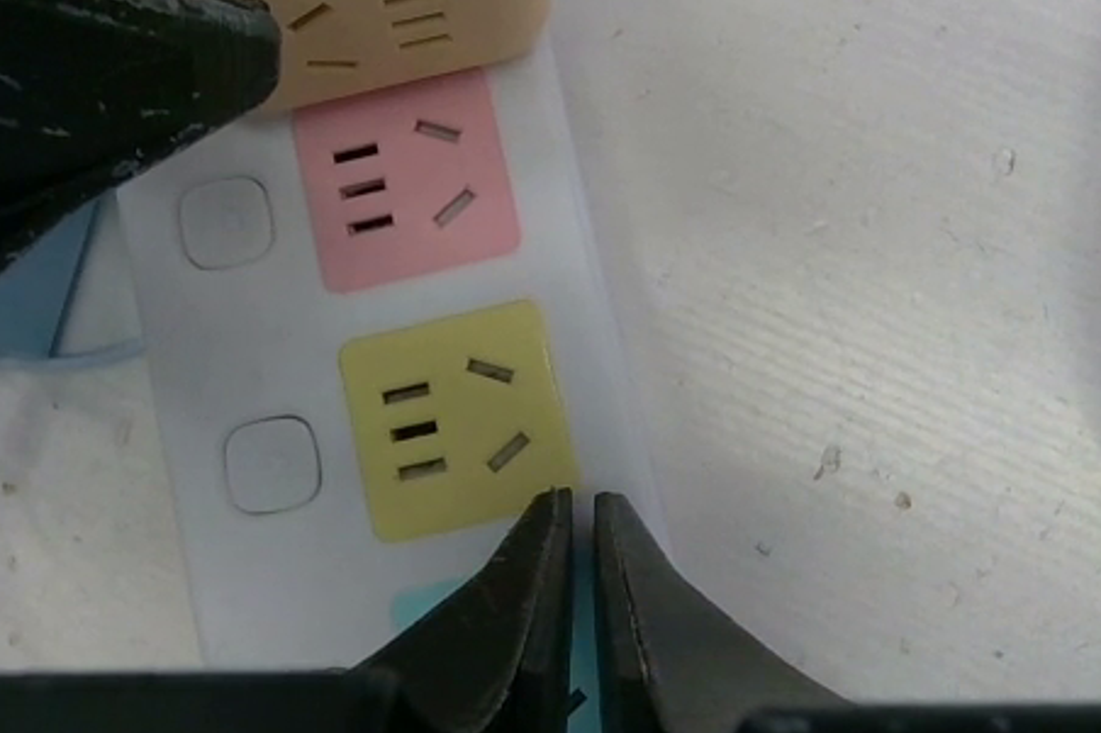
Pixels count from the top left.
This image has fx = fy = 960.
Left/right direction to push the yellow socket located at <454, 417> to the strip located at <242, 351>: left.
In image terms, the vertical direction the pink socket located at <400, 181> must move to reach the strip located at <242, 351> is down.
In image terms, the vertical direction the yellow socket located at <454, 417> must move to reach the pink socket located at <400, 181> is up.
